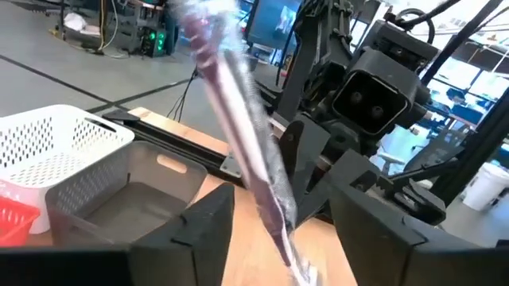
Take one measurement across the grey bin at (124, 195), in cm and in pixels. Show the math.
Physical span ~ 20.7 cm
Edge pixels: (53, 236), (189, 160)
Apparent span = sqrt((189 - 53)**2 + (236 - 160)**2) = 156 px
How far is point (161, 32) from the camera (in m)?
4.275
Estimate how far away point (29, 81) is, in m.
2.290
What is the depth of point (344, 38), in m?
0.375
